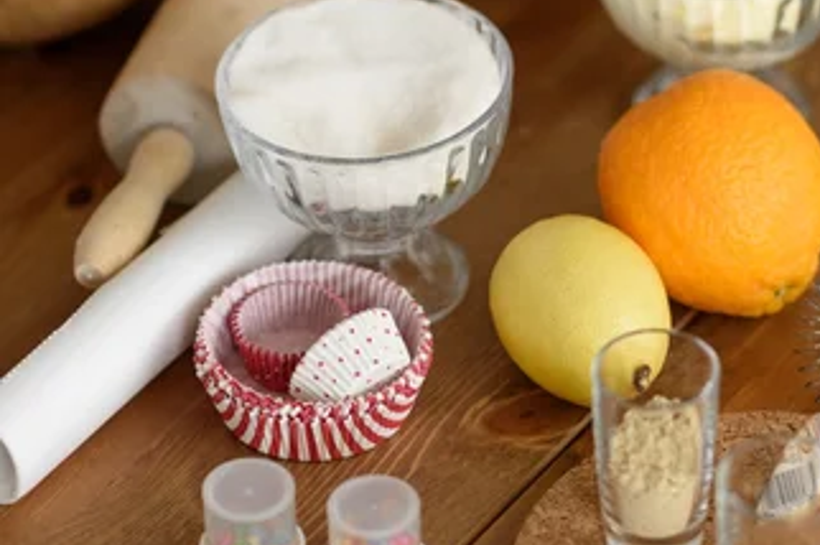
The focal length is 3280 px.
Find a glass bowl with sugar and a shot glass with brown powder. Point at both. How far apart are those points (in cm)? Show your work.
Glass bowl with sugar: at (373, 126), depth ~ 114.3 cm
Shot glass with brown powder: at (655, 444), depth ~ 106.5 cm
Gap across the image ~ 14.1 cm
Depth gap = 114.3 - 106.5 = 7.8 cm
Straight-line distance = sqrt(gap across the image**2 + depth gap**2) = sqrt(14.1**2 + 7.8**2) = 16.1 cm
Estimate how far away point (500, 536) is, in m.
1.10
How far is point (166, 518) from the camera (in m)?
1.11
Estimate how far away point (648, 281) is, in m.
1.13
